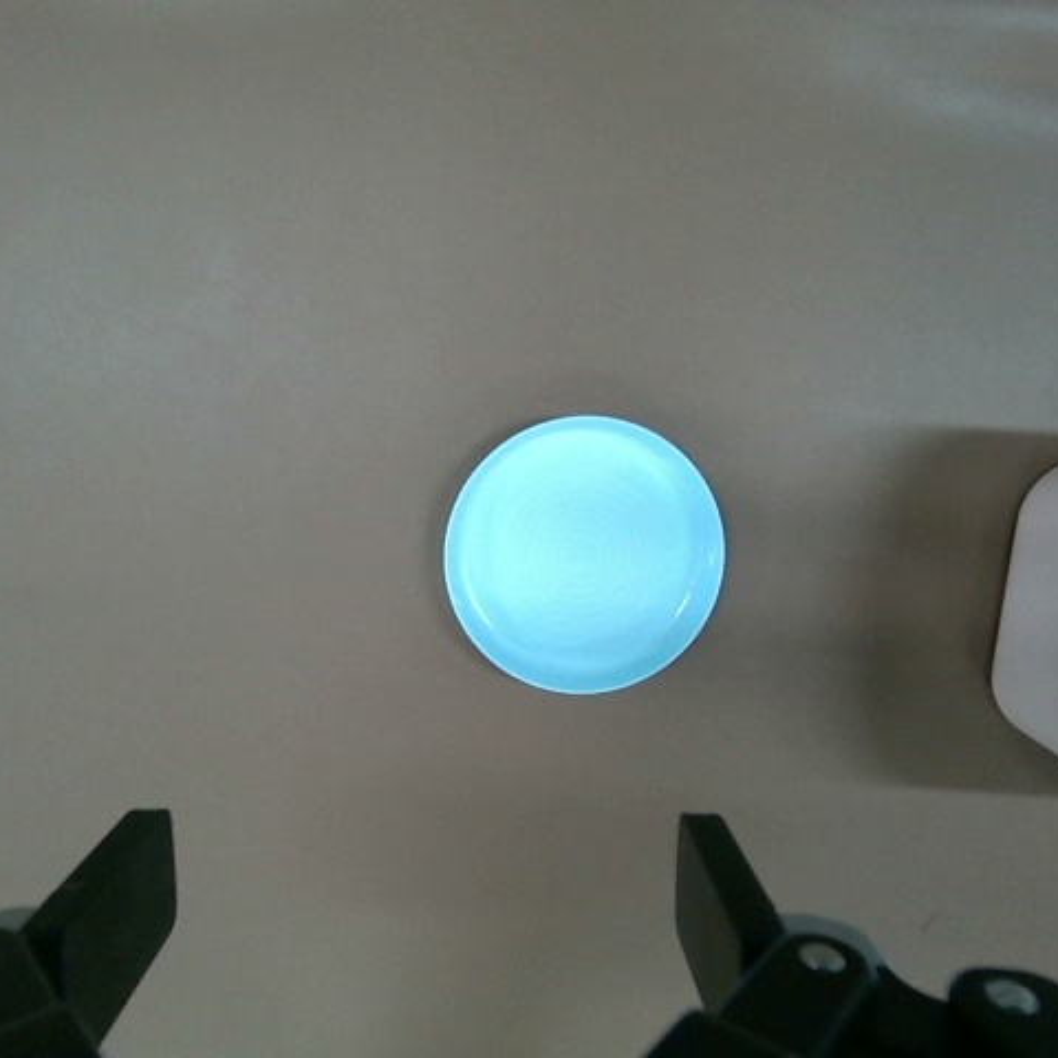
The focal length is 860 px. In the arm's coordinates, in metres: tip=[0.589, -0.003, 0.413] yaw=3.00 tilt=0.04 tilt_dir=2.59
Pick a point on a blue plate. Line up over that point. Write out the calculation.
Blue plate: pixel (587, 541)
Going straight down, the gripper lands at: (443, 567)
Offset right in the picture ≈ 0.097 m
Offset up in the picture ≈ 0.016 m
Picture right, in the arm's axes = (cos(yaw), sin(yaw)) = (cos(3.00), sin(3.00)) = (-0.990, 0.141)
Picture up, in the arm's axes = (-sin(yaw), cos(yaw)) = (-0.141, -0.990)
Move = offset right × picture right + offset up × picture up = 0.097 × (-0.990, 0.141) + 0.016 × (-0.141, -0.990) = (-0.098, -0.002) m
New position = tip + move = (0.589, -0.003) + (-0.098, -0.002) = (0.491, -0.005) m
Length of the move = √((-0.098)² + (-0.002)²) = 0.098 m
Lined up before moving (within 0.02 m)? 0.098 ≥ 0.02, so no
